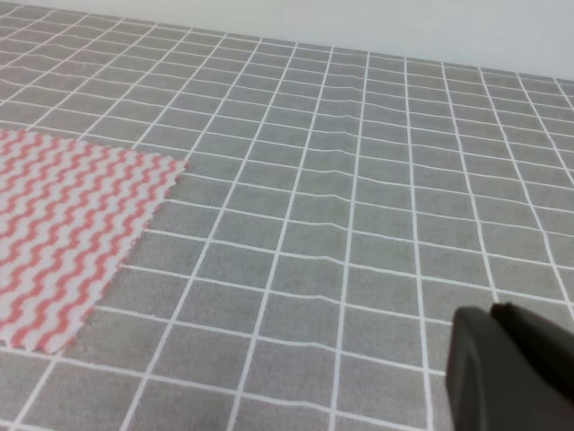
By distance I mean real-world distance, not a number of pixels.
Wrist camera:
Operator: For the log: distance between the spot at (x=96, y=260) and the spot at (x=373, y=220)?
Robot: 20.1cm
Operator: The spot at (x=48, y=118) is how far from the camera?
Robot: 49.5cm
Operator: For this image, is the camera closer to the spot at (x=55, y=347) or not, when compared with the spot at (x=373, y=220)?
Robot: Yes
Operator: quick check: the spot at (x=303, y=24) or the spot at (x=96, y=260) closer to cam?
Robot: The spot at (x=96, y=260)
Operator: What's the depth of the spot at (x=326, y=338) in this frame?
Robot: 31.1cm
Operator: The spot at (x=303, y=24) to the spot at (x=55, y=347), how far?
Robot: 58.2cm
